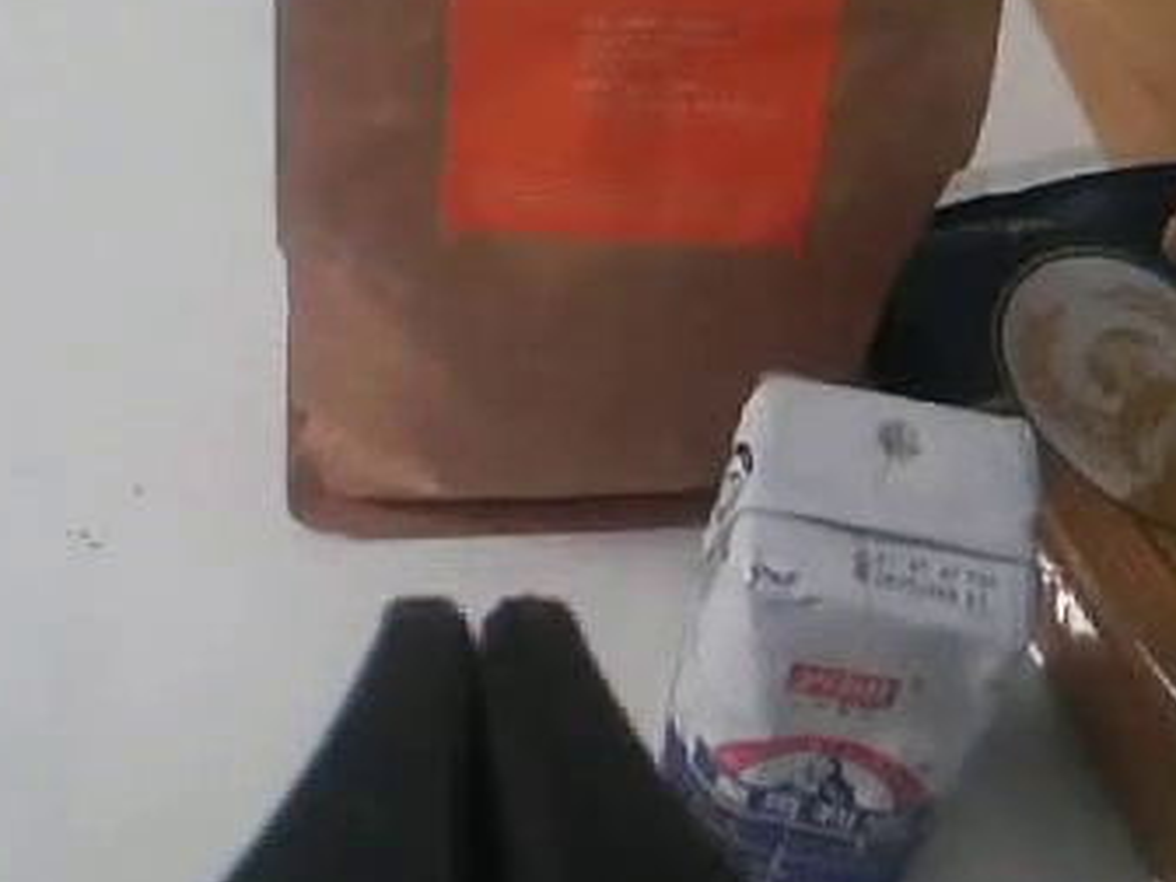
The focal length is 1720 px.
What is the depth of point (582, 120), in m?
0.295
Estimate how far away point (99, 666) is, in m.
0.348
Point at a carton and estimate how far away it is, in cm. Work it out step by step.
Location: (855, 642)
Edges: (693, 606), (1003, 679)
Size in pixels = sqrt((1003 - 693)^2 + (679 - 606)^2) = 318 px
True size: about 4.8 cm
Distance = focal length * true size / size in pixels = 1720 * 4.8 / 318 = 26.0 cm
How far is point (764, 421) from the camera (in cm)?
27.2
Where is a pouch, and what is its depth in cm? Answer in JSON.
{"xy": [635, 138], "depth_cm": 29.7}
